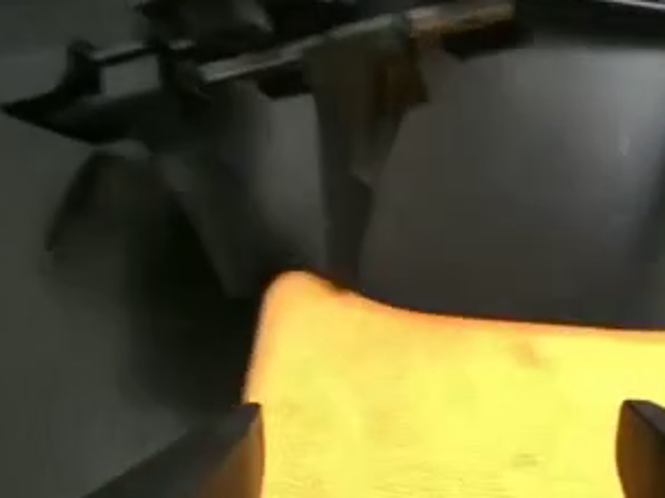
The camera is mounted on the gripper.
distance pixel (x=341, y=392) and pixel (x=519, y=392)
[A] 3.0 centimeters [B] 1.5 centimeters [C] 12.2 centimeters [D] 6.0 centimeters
D
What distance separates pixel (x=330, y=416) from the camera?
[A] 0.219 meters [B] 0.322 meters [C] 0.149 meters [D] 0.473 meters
A
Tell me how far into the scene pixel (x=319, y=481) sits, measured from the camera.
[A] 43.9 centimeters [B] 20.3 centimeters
B
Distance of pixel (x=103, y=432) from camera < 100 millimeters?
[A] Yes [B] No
B
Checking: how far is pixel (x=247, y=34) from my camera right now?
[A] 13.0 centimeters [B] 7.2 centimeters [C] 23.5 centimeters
C
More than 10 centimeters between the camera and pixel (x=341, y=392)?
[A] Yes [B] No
A
